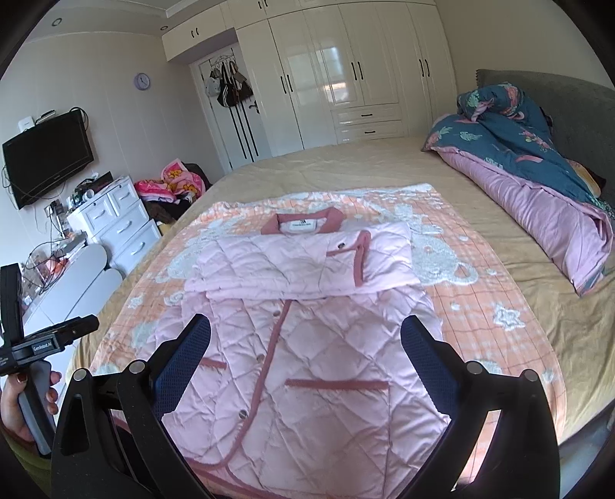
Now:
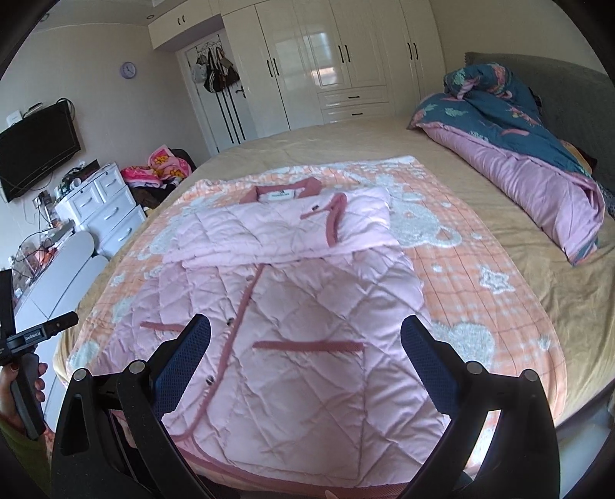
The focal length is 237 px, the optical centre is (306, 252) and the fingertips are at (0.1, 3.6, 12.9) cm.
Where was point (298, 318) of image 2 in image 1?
[327, 358]
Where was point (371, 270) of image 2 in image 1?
[396, 311]
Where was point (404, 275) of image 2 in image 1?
[426, 316]
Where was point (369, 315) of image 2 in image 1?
[394, 356]
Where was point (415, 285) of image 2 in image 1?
[435, 326]
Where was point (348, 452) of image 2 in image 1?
[375, 476]
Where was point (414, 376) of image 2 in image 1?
[433, 411]
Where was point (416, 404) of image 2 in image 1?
[434, 435]
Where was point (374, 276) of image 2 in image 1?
[398, 318]
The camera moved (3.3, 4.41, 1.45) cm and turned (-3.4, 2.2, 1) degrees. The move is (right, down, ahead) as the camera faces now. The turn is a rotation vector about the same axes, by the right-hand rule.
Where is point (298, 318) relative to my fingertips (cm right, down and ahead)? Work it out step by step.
In image 1: (327, 358)
Lens distortion: too large to triangulate
Estimated depth ≈ 31.7 cm
Right of the camera ≈ -1.1 cm
Down from the camera ≈ 9.2 cm
From the fingertips = (right, down, depth) - fingertips = (-1.1, 9.2, 31.7) - (0.1, 3.6, 12.9) = (-1.2, 5.6, 18.8) cm
Would the fingertips close on that exact spot? no
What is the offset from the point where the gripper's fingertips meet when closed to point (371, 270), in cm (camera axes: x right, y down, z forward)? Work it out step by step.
In image 1: (396, 311)
Lens distortion: too large to triangulate
Estimated depth ≈ 34.9 cm
Right of the camera ≈ 10.0 cm
Down from the camera ≈ 2.8 cm
From the fingertips = (right, down, depth) - fingertips = (10.0, 2.8, 34.9) - (0.1, 3.6, 12.9) = (9.9, -0.8, 22.0) cm
Would the fingertips close on that exact spot? no
